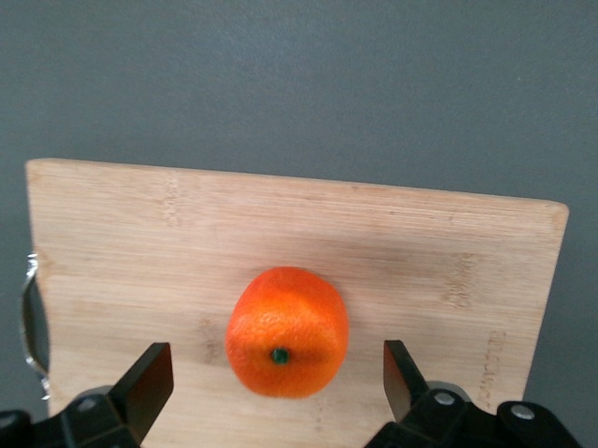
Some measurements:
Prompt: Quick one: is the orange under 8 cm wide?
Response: yes

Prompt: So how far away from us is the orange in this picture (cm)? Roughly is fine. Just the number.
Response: 18

